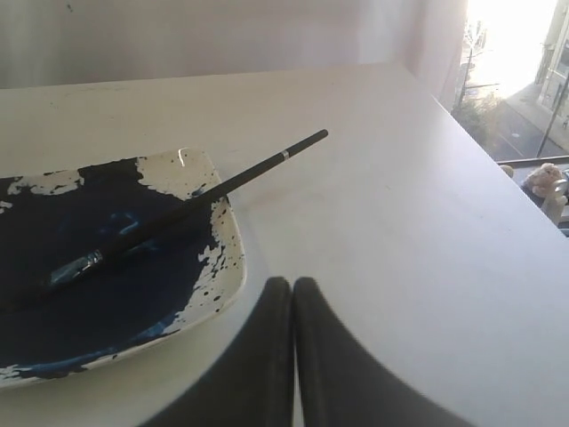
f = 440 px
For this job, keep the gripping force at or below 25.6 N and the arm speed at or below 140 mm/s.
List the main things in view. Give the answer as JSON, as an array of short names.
["white table", "tray with a dark, patchy inside", "thin dark stick", "dark gripper fingers"]

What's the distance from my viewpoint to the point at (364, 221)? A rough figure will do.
about 39 centimeters

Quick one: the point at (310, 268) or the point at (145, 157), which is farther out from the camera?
the point at (145, 157)

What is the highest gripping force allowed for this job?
The highest gripping force allowed is 25.6 N.

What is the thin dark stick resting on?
The tray with the patchy inside

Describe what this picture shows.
A thin dark stick lies across a pale-rimmed tray with a dark, patchy inside on a white table, with dark gripper fingers at the bottom edge and a bright area at the upper right.

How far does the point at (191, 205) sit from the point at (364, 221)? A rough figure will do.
about 15 centimeters

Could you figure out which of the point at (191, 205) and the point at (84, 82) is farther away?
the point at (84, 82)

